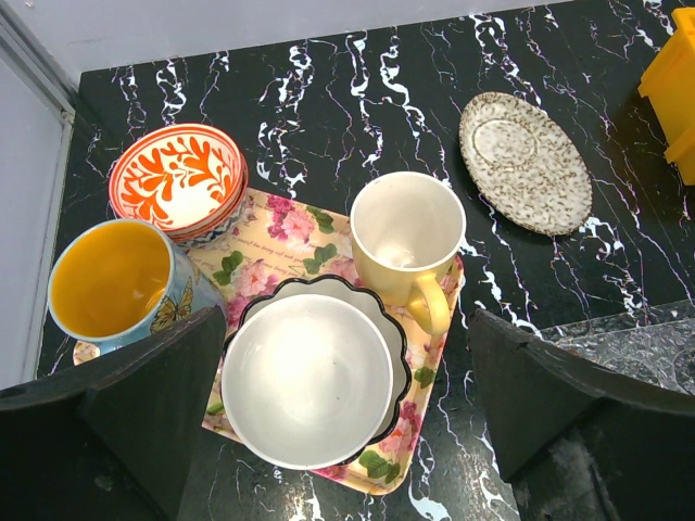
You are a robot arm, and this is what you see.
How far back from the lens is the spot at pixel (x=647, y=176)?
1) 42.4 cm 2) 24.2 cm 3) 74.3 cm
1) 42.4 cm

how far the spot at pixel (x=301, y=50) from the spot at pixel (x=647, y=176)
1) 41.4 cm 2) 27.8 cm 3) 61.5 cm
1) 41.4 cm

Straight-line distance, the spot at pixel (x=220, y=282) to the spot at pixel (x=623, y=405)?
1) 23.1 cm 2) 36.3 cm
2) 36.3 cm

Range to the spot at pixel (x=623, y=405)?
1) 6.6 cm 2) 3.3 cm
1) 6.6 cm

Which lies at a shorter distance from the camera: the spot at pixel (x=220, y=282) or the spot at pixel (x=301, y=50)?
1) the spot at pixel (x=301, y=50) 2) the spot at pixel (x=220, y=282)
2) the spot at pixel (x=220, y=282)

